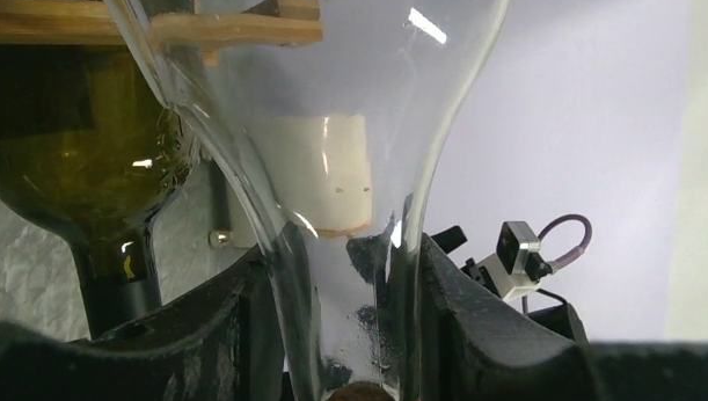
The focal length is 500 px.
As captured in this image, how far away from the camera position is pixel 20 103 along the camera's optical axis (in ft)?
0.511

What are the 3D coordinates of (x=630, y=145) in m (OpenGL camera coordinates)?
(0.560, 0.111, -0.979)

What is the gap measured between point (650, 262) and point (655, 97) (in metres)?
0.356

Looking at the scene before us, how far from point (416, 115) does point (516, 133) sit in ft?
3.000

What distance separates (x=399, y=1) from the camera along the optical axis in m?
0.086

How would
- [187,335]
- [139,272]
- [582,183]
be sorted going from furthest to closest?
1. [582,183]
2. [139,272]
3. [187,335]

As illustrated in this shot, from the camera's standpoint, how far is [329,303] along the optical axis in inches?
4.13

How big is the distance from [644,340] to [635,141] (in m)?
0.463

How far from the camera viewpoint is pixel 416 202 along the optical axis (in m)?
0.108

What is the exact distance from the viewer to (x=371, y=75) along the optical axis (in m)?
0.091

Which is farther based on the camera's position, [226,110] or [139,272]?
[139,272]

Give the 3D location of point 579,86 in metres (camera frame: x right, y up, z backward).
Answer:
(0.438, 0.221, -0.938)

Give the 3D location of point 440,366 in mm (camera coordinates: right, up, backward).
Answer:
(13, -24, -74)

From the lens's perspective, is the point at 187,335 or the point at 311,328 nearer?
the point at 187,335

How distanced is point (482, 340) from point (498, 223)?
38.09 inches

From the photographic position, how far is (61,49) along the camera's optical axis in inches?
6.06

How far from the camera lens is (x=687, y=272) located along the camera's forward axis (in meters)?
1.073

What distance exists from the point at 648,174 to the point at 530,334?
1.097 metres

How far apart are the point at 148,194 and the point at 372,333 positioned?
120mm

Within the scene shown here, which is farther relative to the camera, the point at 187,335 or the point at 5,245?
the point at 5,245

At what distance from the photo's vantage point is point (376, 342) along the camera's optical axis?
0.110 m

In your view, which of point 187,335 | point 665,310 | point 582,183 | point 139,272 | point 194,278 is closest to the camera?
point 187,335

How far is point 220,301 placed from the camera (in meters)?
0.089
